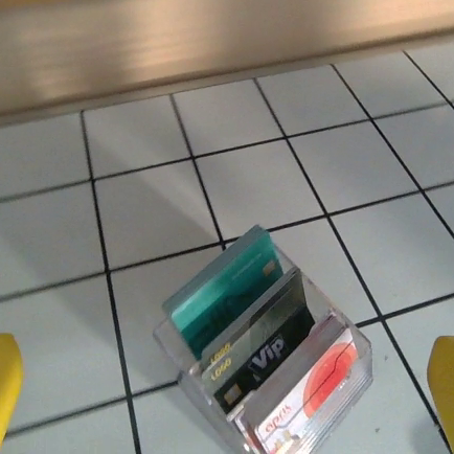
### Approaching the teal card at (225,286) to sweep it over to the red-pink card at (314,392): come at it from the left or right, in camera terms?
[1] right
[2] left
[2] left

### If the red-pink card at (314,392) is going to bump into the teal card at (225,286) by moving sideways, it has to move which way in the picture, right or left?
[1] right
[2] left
[2] left

